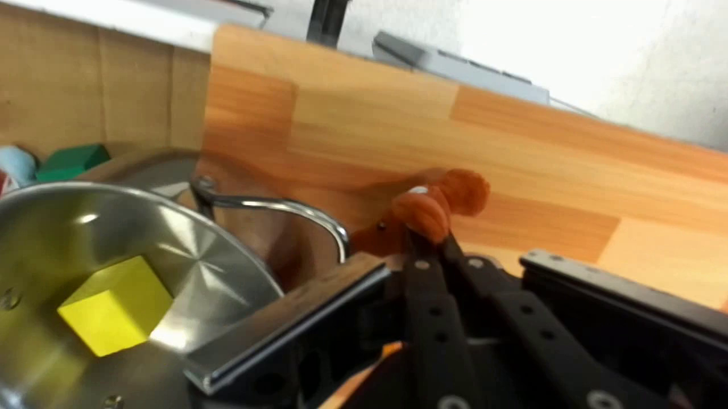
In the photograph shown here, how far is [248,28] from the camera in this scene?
16.6 centimetres

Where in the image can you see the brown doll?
(424,212)

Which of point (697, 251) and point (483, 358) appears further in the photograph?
point (697, 251)

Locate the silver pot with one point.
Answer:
(210, 284)

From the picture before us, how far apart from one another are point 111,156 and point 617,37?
87.4 centimetres

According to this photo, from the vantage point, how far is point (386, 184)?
0.668 ft

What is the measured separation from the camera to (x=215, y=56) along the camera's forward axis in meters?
0.169

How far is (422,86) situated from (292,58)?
2.27 inches

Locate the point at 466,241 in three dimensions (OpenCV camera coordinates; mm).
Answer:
(55, 20, 224)

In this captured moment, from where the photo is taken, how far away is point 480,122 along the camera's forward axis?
19.5 cm

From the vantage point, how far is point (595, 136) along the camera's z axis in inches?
8.09

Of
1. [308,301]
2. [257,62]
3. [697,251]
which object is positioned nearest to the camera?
[308,301]

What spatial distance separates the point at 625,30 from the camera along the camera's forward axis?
786mm

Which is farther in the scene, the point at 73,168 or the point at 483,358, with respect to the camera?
the point at 73,168

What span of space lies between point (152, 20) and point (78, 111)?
0.126 meters

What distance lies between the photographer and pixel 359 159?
0.196m

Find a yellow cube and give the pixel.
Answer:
(116, 307)

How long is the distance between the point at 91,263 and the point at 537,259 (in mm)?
178

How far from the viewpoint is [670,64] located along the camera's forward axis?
32.55 inches

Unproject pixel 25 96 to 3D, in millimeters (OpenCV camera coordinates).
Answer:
(-201, -65, 249)
